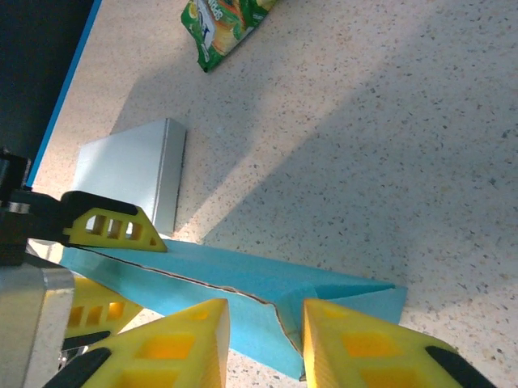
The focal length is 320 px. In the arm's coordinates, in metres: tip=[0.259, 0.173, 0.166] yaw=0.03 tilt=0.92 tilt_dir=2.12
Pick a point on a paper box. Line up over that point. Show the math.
Paper box: at (243, 279)
Going straight down, the gripper lands at: (272, 314)
Offset right in the picture ≈ -0.021 m
Offset up in the picture ≈ 0.012 m
Picture right, in the arm's axes = (cos(yaw), sin(yaw)) = (cos(0.03), sin(0.03)) = (1.000, 0.030)
Picture up, in the arm's axes = (-sin(yaw), cos(yaw)) = (-0.030, 1.000)
Move = offset right * picture right + offset up * picture up = -0.021 * (1.000, 0.030) + 0.012 * (-0.030, 1.000) = (-0.021, 0.011) m
Goal = tip + move = (0.259, 0.173) + (-0.021, 0.011) = (0.238, 0.184) m
Length of the move = sqrt((-0.021)^2 + 0.011^2) = 0.024 m
Lined up to begin with (within 0.02 m)? 0.024 >= 0.02, so no
